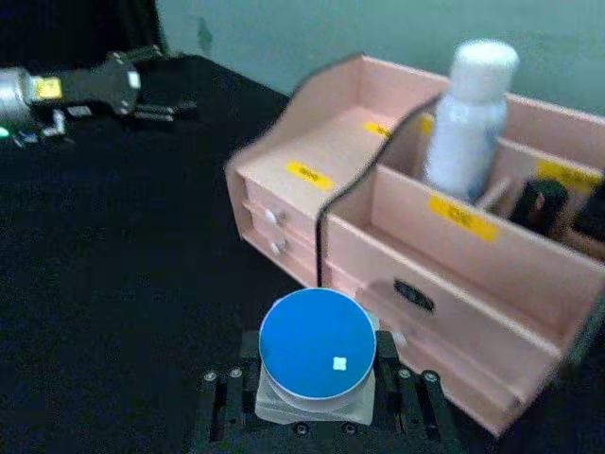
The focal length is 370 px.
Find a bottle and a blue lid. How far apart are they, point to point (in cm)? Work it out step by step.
Bottle: pixel (471, 111), depth ~ 23.0 cm
Blue lid: pixel (318, 336), depth ~ 14.5 cm
Gap across the image ~ 15.2 cm
Depth gap = 23.0 - 14.5 = 8.5 cm
Distance = sqrt(gap across the image**2 + depth gap**2) = sqrt(15.2**2 + 8.5**2) = 17.4 cm
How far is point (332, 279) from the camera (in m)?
0.323
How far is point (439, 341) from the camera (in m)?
0.249
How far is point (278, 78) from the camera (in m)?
0.653
